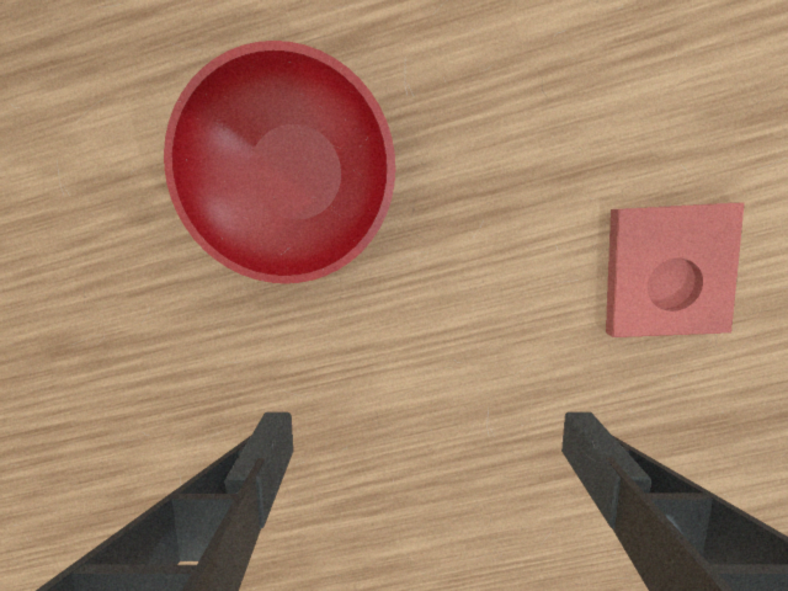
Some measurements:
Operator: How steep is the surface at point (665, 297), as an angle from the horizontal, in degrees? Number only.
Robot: 0
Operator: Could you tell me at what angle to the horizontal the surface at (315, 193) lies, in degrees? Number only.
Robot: 0
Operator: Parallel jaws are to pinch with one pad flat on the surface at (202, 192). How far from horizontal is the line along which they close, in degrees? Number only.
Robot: 39
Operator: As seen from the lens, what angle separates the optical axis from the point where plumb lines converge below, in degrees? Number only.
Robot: 12
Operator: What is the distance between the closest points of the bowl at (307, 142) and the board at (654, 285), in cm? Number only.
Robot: 10
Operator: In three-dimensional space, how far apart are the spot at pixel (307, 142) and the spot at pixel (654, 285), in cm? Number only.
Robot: 18
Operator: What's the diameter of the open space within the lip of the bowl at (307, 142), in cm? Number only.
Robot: 9
